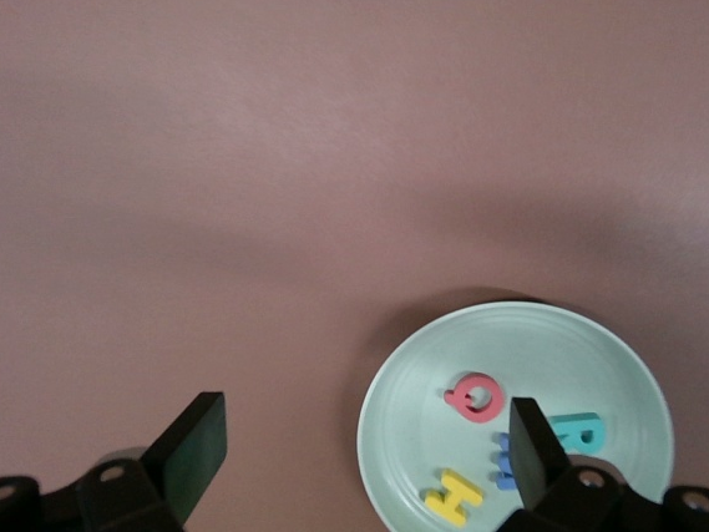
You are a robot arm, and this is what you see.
Query: Tell me the sideways offset of the mint green plate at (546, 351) relative to the end effector.
Result: 10.8 centimetres right
Query: how far ahead along the gripper direction is the mint green plate
Result: 15.5 centimetres
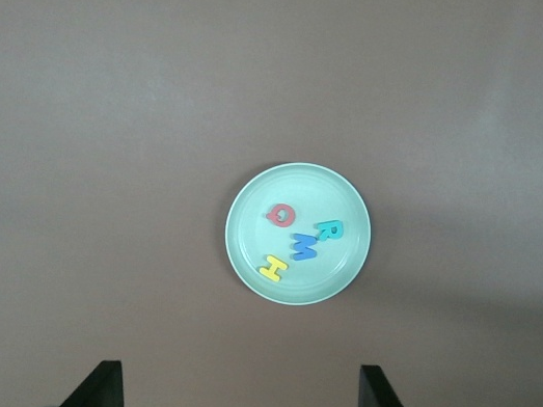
Query: Tell me the sideways offset of the mint green plate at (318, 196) relative to the end effector.
Result: 8.1 centimetres right
Query: how far ahead along the gripper direction is the mint green plate
Result: 41.0 centimetres
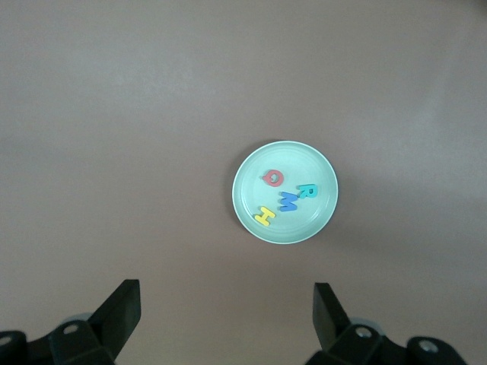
Query: Tell me the sideways offset of the mint green plate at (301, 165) relative to the end effector.
Result: 11.7 centimetres right
Query: how far ahead along the gripper direction is the mint green plate
Result: 41.1 centimetres
